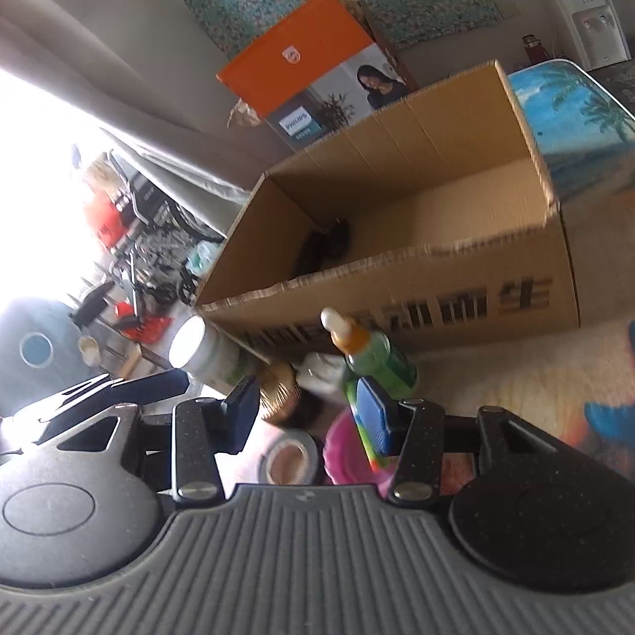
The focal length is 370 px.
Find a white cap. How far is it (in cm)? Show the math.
Position in the image: (331, 320)
Endpoints: (321, 312), (349, 335)
Span in pixels = √((349 − 321)² + (335 − 312)²) = 36 px
Actual span ≈ 2.3 cm
Depth = focal length × actual span / span in pixels = 370 × 2.3 / 36 = 23.6 cm
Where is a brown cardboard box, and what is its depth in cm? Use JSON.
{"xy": [440, 183], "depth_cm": 38.7}
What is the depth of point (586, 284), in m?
0.21
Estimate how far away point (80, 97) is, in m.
1.09
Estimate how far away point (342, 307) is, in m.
0.26
